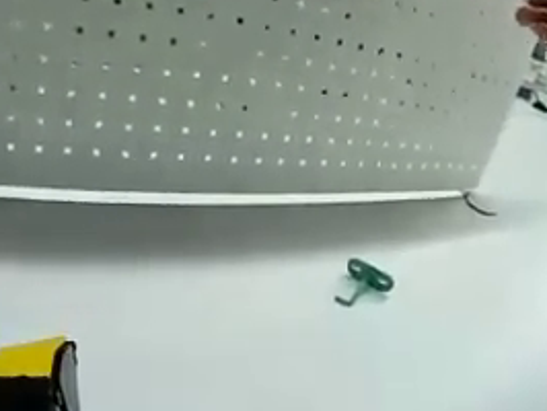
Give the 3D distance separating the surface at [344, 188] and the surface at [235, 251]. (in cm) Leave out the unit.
17.4
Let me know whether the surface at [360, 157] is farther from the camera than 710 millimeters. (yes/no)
no
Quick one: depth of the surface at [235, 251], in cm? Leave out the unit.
37.7
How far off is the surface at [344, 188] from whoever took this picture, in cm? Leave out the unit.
49.4
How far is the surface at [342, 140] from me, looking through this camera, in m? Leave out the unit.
0.451
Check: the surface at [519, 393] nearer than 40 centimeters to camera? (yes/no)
yes
